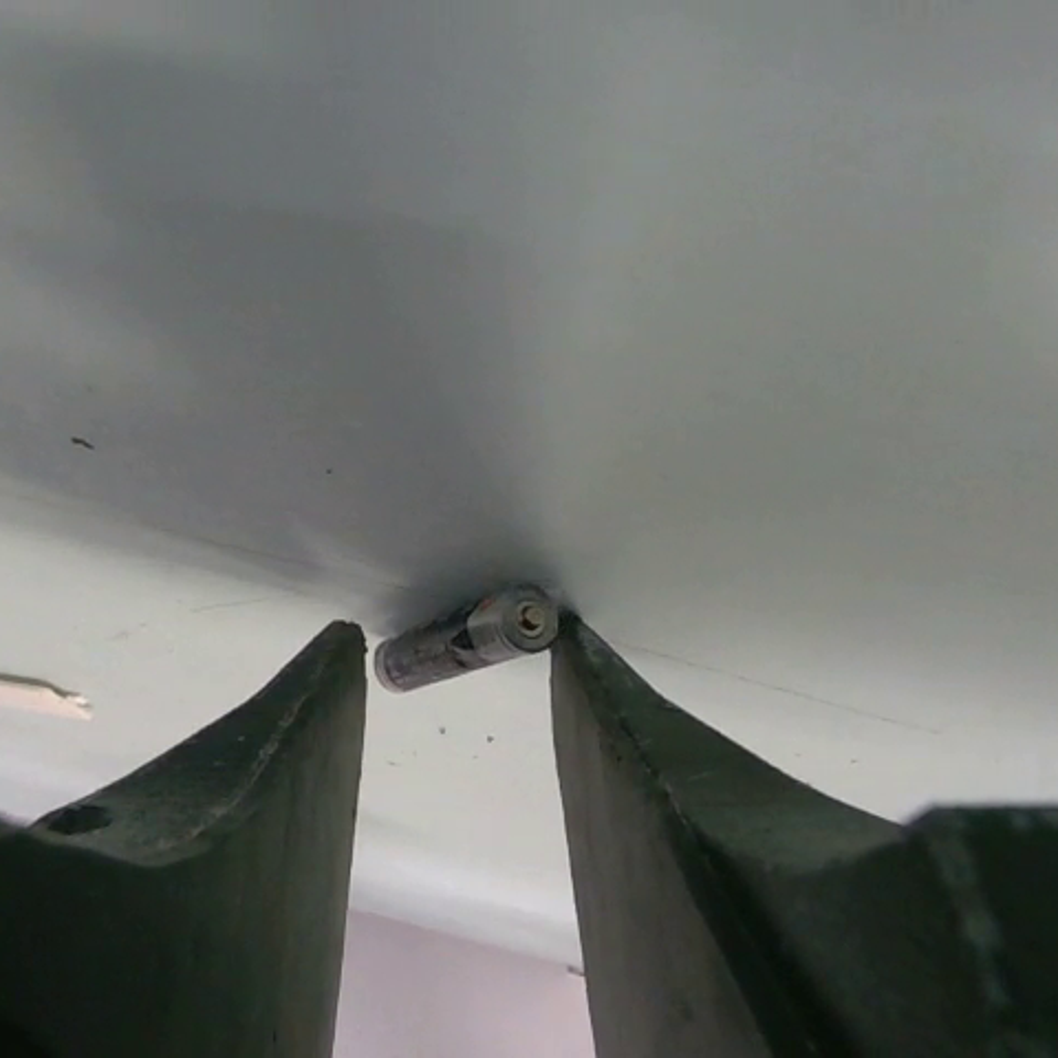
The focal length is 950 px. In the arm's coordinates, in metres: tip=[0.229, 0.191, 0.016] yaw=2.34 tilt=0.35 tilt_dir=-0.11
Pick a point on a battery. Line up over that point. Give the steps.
Battery: at (505, 627)
Where the gripper would land: (460, 641)
Offset right in the picture: about 0.007 m
Offset up in the picture: about 0.014 m
Picture right, in the arm's axes = (cos(yaw), sin(yaw)) = (cos(2.34), sin(2.34)) = (-0.696, 0.718)
Picture up, in the arm's axes = (-sin(yaw), cos(yaw)) = (-0.718, -0.696)
Move = offset right * picture right + offset up * picture up = 0.007 * (-0.696, 0.718) + 0.014 * (-0.718, -0.696) = (-0.015, -0.005) m
Goal = tip + move = (0.229, 0.191) + (-0.015, -0.005) = (0.214, 0.186) m
Length of the move = sqrt((-0.015)^2 + (-0.005)^2) = 0.016 m
Lined up already (within 0.02 m)? 0.016 < 0.02, so yes
